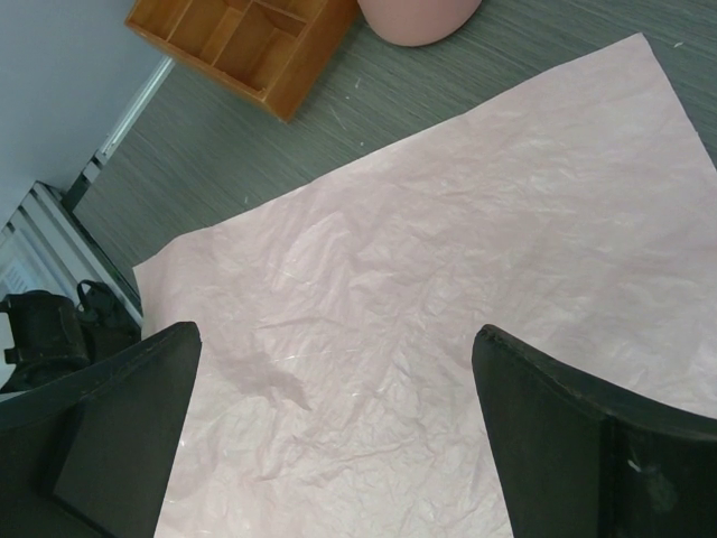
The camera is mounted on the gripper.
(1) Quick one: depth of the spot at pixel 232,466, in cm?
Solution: 44.6
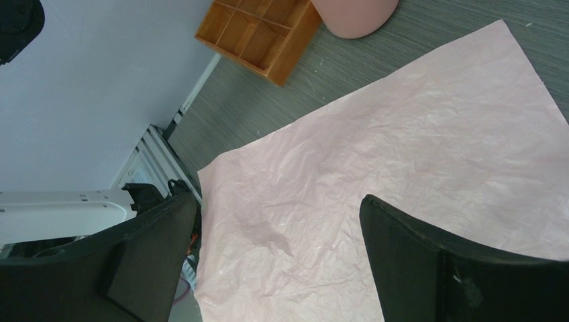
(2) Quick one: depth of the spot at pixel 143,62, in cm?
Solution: 64.2
